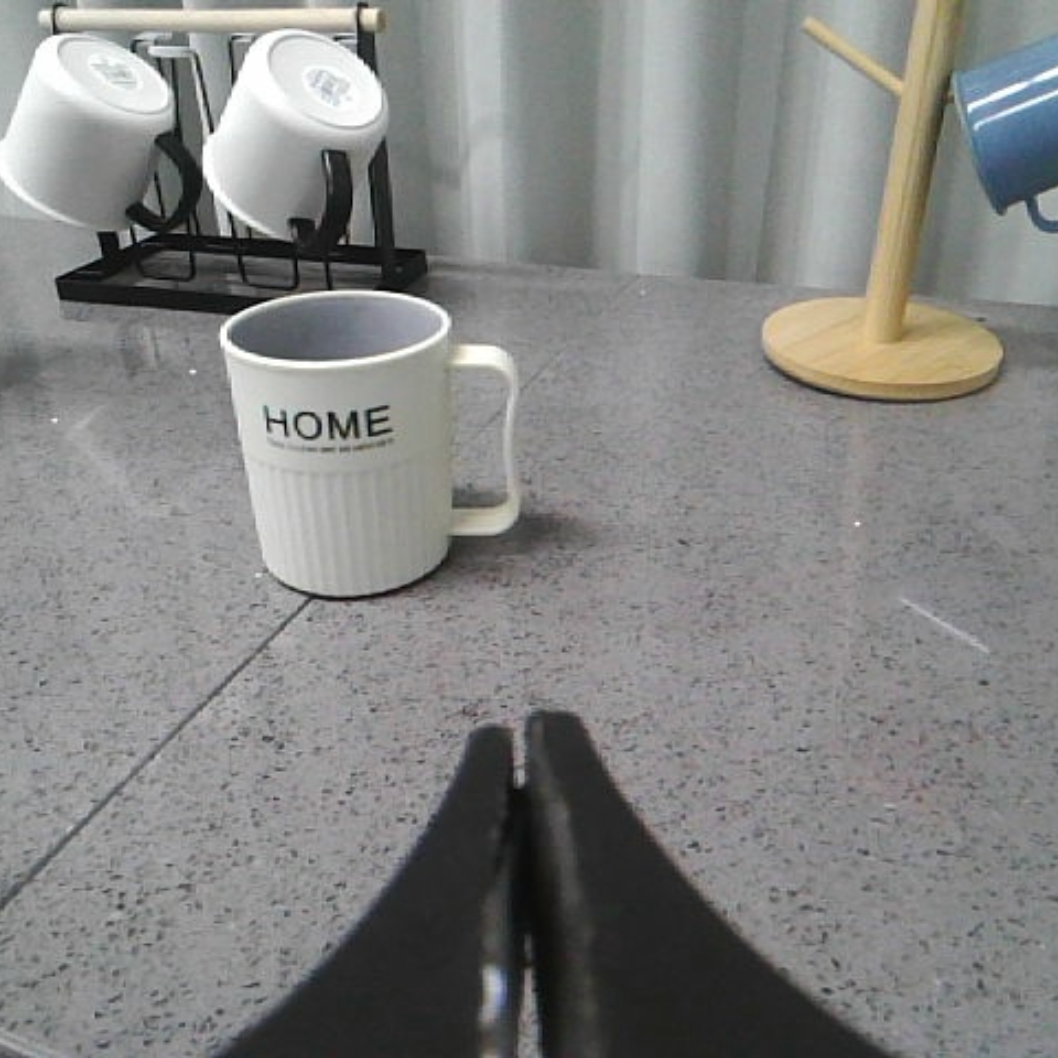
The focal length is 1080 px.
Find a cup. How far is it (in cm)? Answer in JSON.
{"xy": [340, 373], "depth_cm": 35.9}
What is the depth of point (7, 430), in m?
0.553
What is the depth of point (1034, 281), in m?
0.732
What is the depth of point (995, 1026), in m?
0.251
